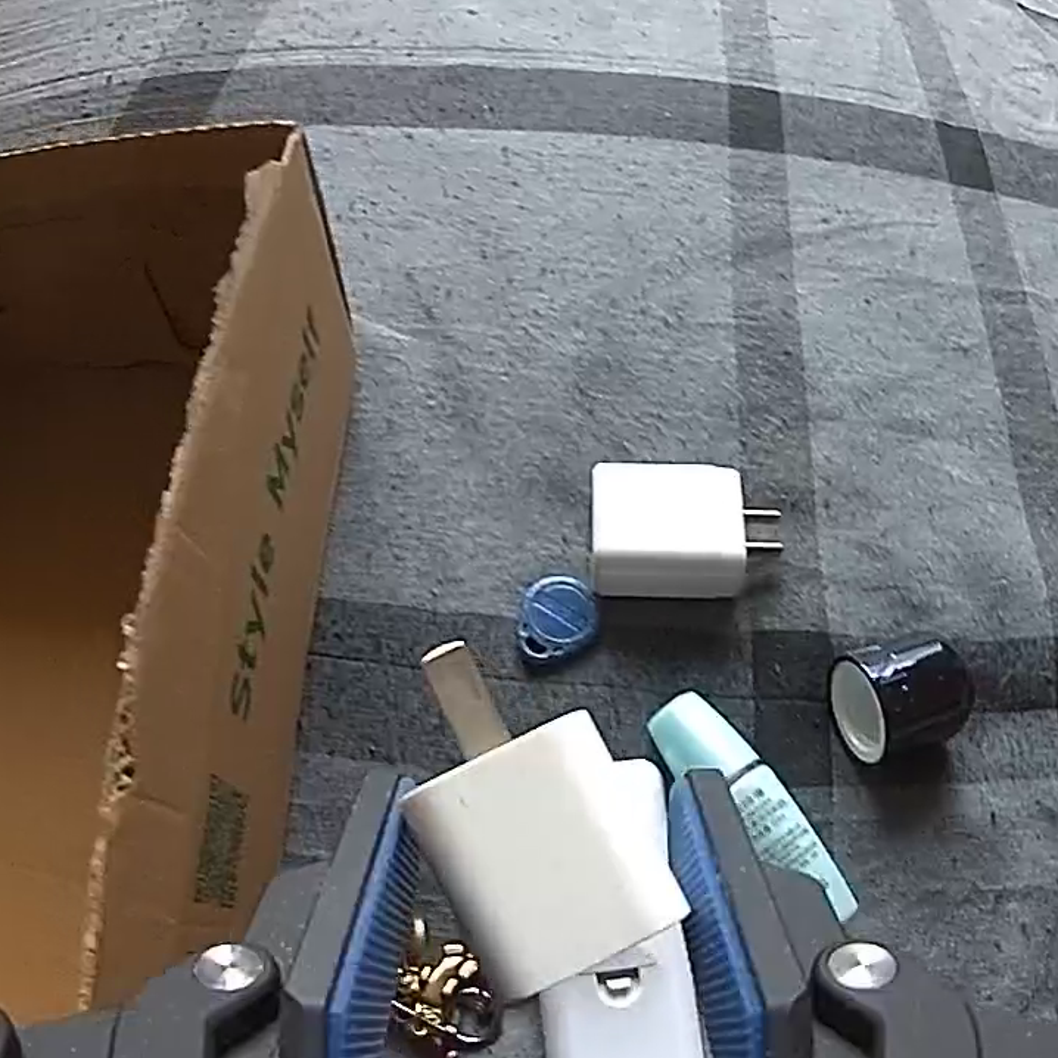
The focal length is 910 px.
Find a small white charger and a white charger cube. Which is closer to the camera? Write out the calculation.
Small white charger: pixel (665, 526), depth ≈ 29.7 cm
White charger cube: pixel (526, 845), depth ≈ 11.4 cm
Depths: 11.4 < 29.7
Closer: white charger cube
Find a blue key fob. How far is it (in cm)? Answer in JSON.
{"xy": [559, 606], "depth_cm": 30.4}
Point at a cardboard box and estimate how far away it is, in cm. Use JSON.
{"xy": [11, 778], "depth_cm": 27.3}
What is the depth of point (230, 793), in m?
0.22
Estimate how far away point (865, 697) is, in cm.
26.9
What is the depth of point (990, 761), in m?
0.28
